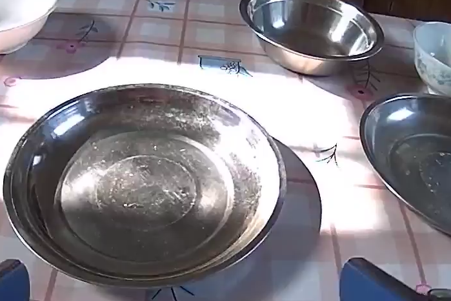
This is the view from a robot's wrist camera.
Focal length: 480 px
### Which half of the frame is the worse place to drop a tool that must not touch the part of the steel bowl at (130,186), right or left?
Left

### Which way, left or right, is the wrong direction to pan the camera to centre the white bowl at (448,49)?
Left

